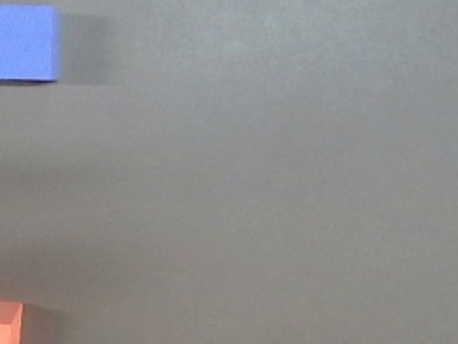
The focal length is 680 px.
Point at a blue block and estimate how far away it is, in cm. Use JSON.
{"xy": [20, 34], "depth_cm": 54.1}
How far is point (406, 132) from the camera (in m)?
0.610
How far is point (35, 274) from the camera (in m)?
0.629
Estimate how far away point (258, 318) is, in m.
0.634
